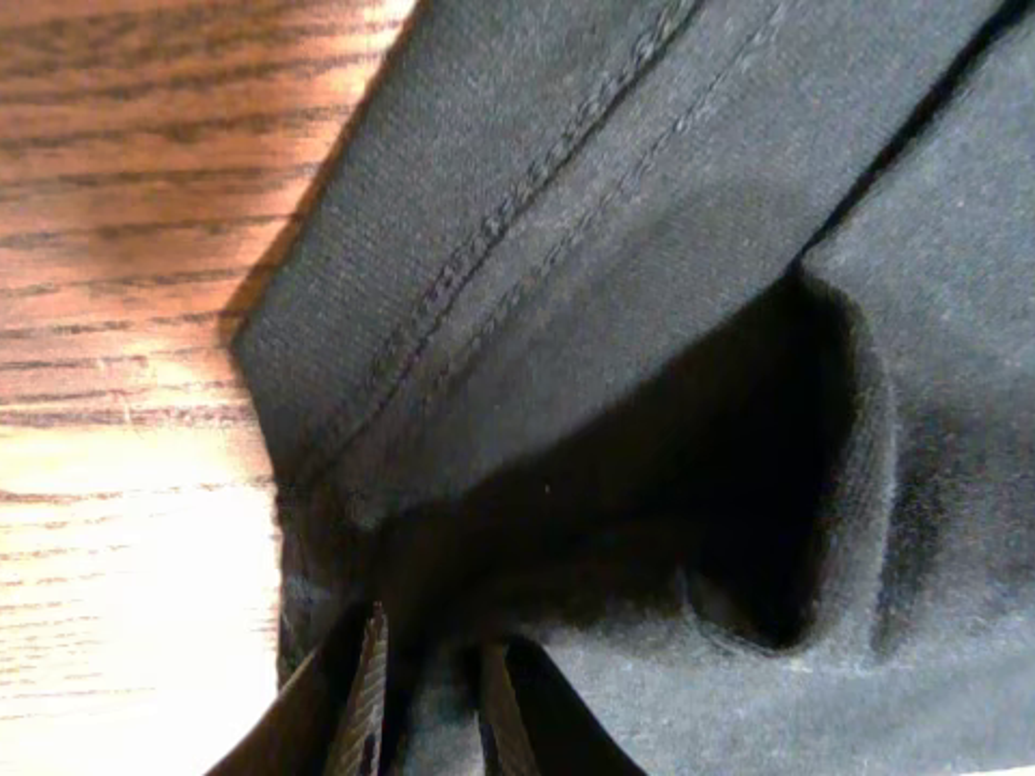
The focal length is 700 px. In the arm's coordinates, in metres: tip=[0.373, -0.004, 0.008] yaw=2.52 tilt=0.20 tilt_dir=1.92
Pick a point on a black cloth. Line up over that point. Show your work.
Black cloth: pixel (680, 343)
Where the gripper would land: (417, 571)
Offset right in the picture ~ 0.038 m
Offset up in the picture ~ 0.033 m
Picture right, in the arm's axes = (cos(yaw), sin(yaw)) = (cos(2.52), sin(2.52)) = (-0.813, 0.582)
Picture up, in the arm's axes = (-sin(yaw), cos(yaw)) = (-0.582, -0.813)
Move = offset right * picture right + offset up * picture up = 0.038 * (-0.813, 0.582) + 0.033 * (-0.582, -0.813) = (-0.050, -0.005) m
Target = tip + move = (0.373, -0.004) + (-0.050, -0.005) = (0.323, -0.009) m
Distance to move = sqrt((-0.050)**2 + (-0.005)**2) = 0.050 m
Lined up before the move (within 0.02 m)? 0.050 >= 0.02, so no
